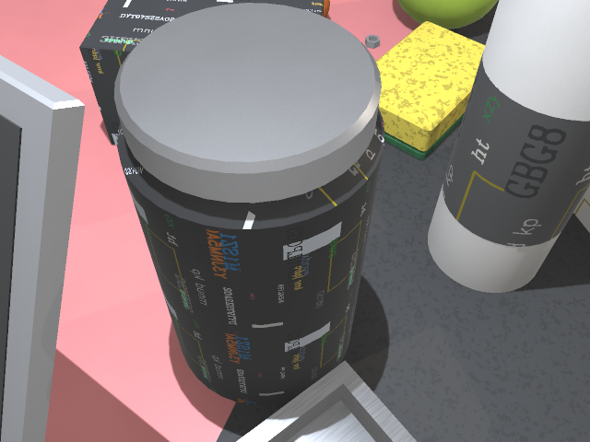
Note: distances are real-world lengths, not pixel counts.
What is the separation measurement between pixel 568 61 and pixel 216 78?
115 mm

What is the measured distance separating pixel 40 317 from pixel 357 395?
13.8cm

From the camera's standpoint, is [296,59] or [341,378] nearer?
[296,59]

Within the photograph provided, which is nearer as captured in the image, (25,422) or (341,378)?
(25,422)

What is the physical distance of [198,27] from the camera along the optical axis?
0.578 feet

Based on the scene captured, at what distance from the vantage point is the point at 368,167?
0.17 meters

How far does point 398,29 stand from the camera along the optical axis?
440mm

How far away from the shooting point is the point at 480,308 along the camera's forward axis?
0.944 feet

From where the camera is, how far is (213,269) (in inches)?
6.69

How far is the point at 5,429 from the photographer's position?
6.53 inches

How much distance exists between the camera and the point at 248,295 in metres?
0.18

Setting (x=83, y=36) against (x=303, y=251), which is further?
(x=83, y=36)

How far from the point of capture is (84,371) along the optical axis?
0.874ft

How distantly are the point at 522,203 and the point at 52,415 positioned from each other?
0.22 meters

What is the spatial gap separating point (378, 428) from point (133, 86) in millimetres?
162

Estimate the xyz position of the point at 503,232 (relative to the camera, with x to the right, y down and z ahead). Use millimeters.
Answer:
(93, 5, 257)

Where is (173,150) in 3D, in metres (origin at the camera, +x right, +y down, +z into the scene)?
(-0.030, -0.017, 0.143)
